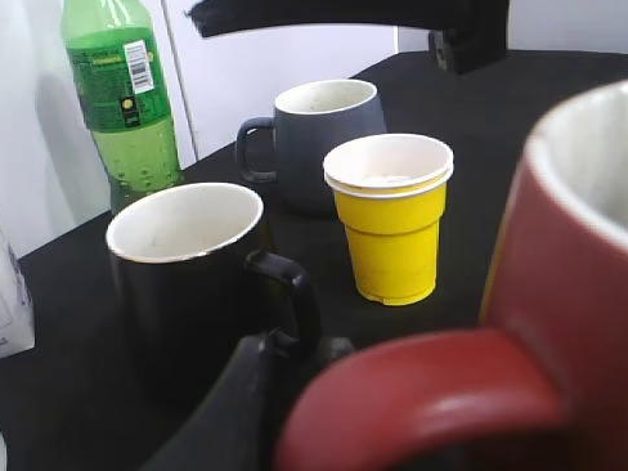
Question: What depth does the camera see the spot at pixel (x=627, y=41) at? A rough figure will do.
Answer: 74 cm

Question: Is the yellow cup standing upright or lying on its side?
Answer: The yellow cup is standing upright.

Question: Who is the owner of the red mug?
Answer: The owner of the red mug cannot be determined from the photo.

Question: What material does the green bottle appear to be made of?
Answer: The green bottle appears to be made of translucent plastic.

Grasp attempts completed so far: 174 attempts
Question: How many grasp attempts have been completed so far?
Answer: 174 attempts

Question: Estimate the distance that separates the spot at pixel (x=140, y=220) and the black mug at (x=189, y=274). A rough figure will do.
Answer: 7 cm

